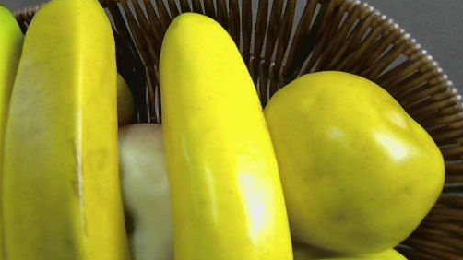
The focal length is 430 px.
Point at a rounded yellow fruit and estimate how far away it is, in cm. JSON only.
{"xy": [362, 167], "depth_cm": 15.1}
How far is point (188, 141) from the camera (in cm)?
15.1
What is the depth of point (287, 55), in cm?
22.5
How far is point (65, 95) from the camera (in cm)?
16.0
